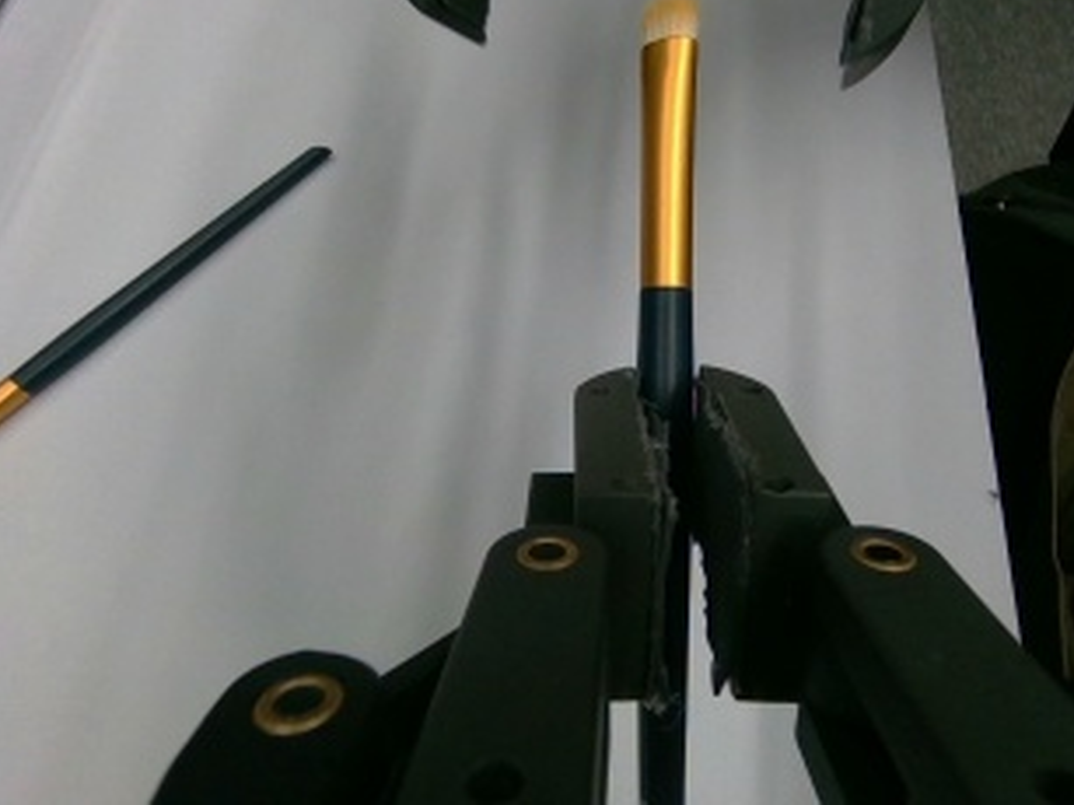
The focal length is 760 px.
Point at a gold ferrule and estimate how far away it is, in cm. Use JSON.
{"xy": [669, 54], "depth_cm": 8.7}
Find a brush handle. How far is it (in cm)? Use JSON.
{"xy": [85, 337], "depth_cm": 20.9}
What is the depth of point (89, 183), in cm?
23.5
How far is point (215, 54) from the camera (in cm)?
25.6
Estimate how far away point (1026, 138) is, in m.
1.11
